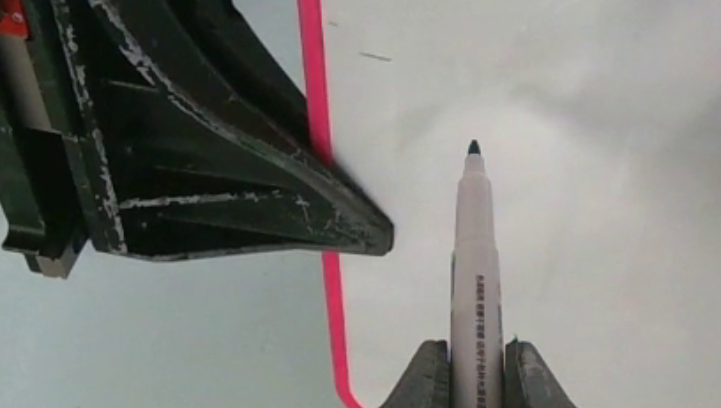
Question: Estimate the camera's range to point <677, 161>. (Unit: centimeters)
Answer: I'd estimate 19 cm.

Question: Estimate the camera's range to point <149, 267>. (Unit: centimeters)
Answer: I'd estimate 38 cm.

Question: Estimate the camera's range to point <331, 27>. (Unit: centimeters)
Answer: I'd estimate 21 cm.

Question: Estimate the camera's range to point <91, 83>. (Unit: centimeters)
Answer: I'd estimate 20 cm.

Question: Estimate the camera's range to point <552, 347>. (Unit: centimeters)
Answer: I'd estimate 26 cm.

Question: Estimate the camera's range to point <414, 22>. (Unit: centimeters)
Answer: I'd estimate 20 cm.

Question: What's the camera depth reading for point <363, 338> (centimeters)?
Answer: It's about 29 cm away.

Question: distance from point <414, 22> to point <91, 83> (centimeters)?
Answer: About 8 cm apart.

